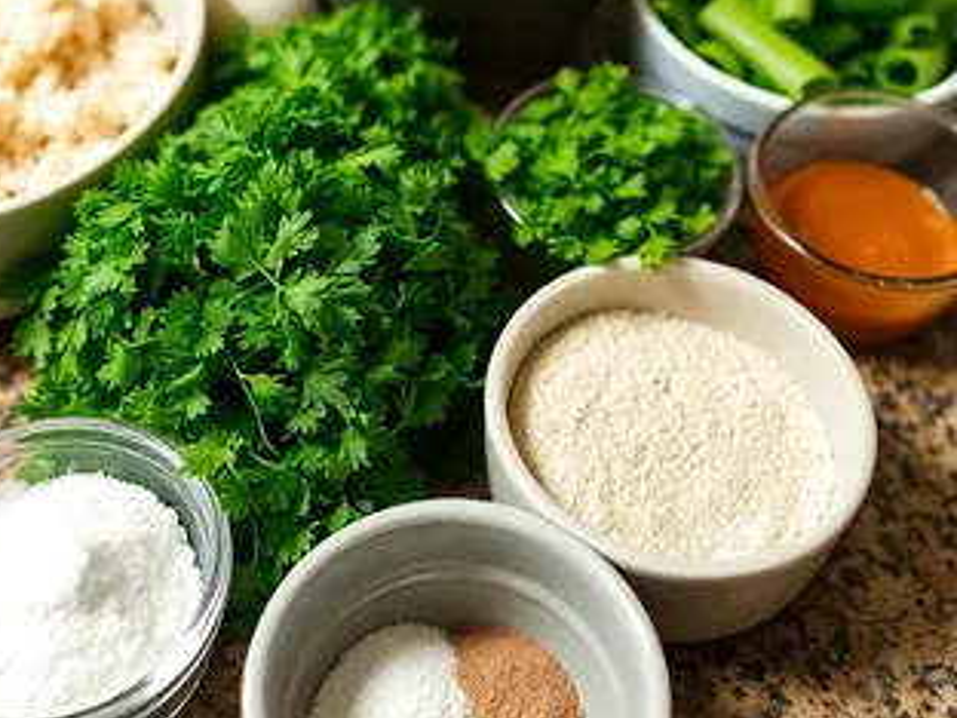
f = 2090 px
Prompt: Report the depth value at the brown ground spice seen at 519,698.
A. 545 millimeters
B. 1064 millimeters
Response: A

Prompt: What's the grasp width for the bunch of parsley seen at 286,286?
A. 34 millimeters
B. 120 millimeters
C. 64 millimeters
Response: B

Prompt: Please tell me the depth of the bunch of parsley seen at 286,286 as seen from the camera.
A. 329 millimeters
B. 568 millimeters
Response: B

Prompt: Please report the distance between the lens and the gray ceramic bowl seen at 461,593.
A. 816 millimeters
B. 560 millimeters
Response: B

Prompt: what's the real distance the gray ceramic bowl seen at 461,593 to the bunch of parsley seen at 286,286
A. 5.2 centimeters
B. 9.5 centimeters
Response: B

